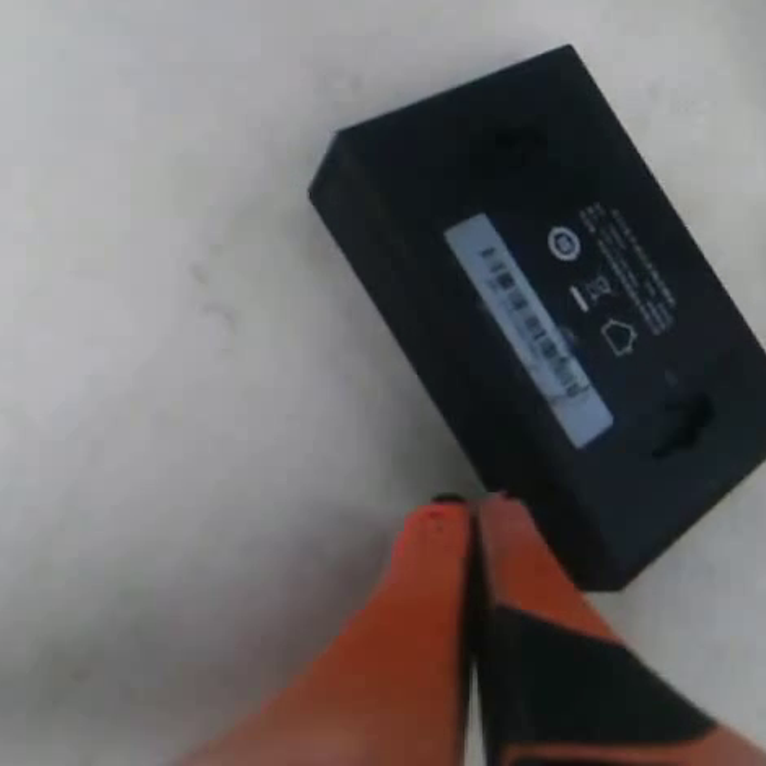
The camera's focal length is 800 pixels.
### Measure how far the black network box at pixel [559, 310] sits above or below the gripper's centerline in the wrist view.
up: 0.031 meters

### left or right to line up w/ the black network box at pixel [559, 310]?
right

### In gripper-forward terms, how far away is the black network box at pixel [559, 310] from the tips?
about 0.022 meters

